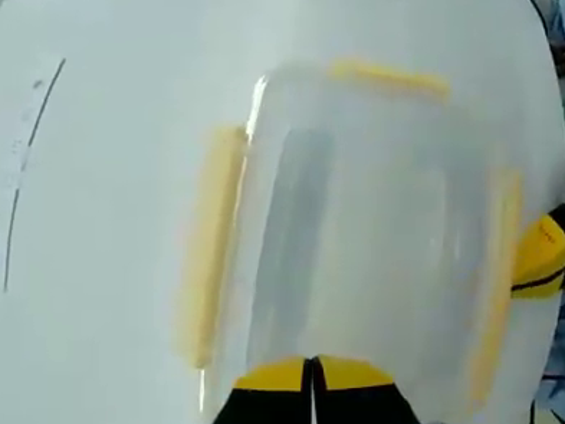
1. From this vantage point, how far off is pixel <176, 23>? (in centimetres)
25.2
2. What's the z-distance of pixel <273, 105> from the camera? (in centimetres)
22.2
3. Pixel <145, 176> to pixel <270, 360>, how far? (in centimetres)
17.2
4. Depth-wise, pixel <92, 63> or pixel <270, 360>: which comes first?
pixel <270, 360>
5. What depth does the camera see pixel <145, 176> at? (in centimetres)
22.9
